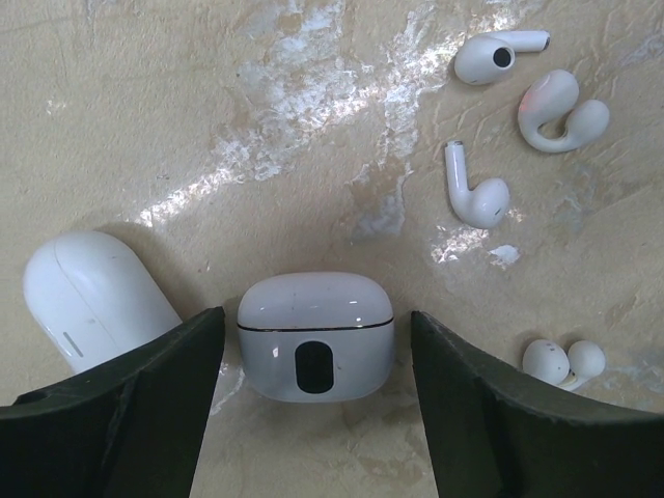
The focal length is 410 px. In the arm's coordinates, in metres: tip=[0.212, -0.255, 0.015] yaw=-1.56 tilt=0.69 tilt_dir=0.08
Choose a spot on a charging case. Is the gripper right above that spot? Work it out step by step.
Charging case: at (316, 331)
Where the gripper would land: (316, 319)
Offset right in the image ~ 0.002 m
Offset up in the image ~ 0.002 m
Image right, in the arm's axes = (cos(yaw), sin(yaw)) = (cos(-1.56), sin(-1.56)) = (0.011, -1.000)
Image up, in the arm's axes = (-sin(yaw), cos(yaw)) = (1.000, 0.011)
Move = offset right * image right + offset up * image up = 0.002 * (0.011, -1.000) + 0.002 * (1.000, 0.011) = (0.002, -0.002) m
Goal = tip + move = (0.212, -0.255) + (0.002, -0.002) = (0.214, -0.257) m
Distance to move = sqrt(0.002**2 + (-0.002)**2) = 0.003 m
Lined up (within 0.02 m)? 0.003 < 0.02, so yes
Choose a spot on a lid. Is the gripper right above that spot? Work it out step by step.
Lid: at (322, 300)
Where the gripper would land: (316, 319)
Offset right in the image ~ 0.004 m
Offset up in the image ~ 0.011 m
Image right, in the arm's axes = (cos(yaw), sin(yaw)) = (cos(-1.56), sin(-1.56)) = (0.011, -1.000)
Image up, in the arm's axes = (-sin(yaw), cos(yaw)) = (1.000, 0.011)
Move = offset right * image right + offset up * image up = 0.004 * (0.011, -1.000) + 0.011 * (1.000, 0.011) = (0.011, -0.004) m
Goal = tip + move = (0.212, -0.255) + (0.011, -0.004) = (0.223, -0.259) m
Distance to move = sqrt(0.011**2 + (-0.004)**2) = 0.012 m
Lined up (within 0.02 m)? 0.012 < 0.02, so yes
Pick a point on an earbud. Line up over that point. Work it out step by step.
Earbud: at (552, 95)
Where the gripper would land: (316, 319)
Offset right in the image ~ 0.075 m
Offset up in the image ~ 0.076 m
Image right, in the arm's axes = (cos(yaw), sin(yaw)) = (cos(-1.56), sin(-1.56)) = (0.011, -1.000)
Image up, in the arm's axes = (-sin(yaw), cos(yaw)) = (1.000, 0.011)
Move = offset right * image right + offset up * image up = 0.075 * (0.011, -1.000) + 0.076 * (1.000, 0.011) = (0.077, -0.074) m
Goal = tip + move = (0.212, -0.255) + (0.077, -0.074) = (0.289, -0.329) m
Distance to move = sqrt(0.077**2 + (-0.074)**2) = 0.107 m
Lined up already (within 0.02 m)? 0.107 >= 0.02, so no
